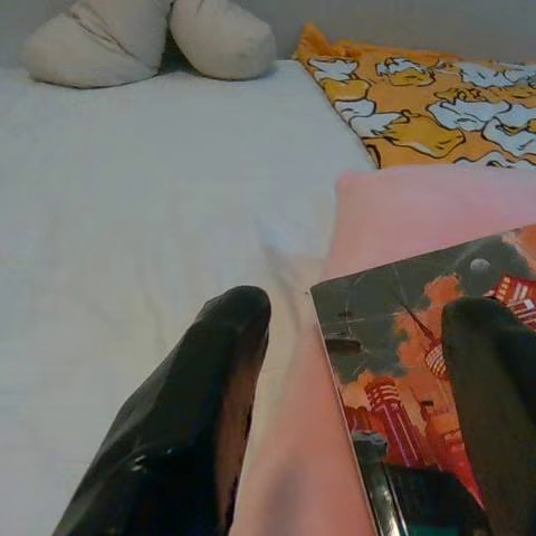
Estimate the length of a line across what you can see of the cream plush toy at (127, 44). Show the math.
True size ≈ 45.9 cm
Endpoints: (26, 44), (274, 44)
Size in the image = 274 - 26 = 248 px
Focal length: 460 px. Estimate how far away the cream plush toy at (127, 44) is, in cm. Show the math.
Distance = focal length × true size / size in the image = 460 × 45.9 / 248 = 85.1 cm
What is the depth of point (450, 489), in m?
0.148
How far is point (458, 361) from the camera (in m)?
0.096
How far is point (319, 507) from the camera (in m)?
0.157
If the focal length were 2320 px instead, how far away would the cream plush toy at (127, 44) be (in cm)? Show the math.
Distance = focal length × true size / size in the image = 2320 × 45.9 / 248 = 429.4 cm
